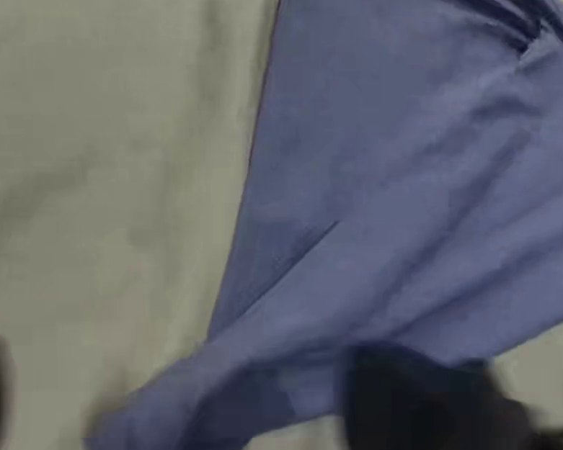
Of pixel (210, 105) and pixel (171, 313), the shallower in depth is pixel (171, 313).
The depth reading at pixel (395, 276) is 18 cm.
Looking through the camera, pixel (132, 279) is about 15 cm away.
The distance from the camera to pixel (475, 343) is 18 cm.
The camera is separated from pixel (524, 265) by 21 cm.
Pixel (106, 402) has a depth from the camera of 13 cm.
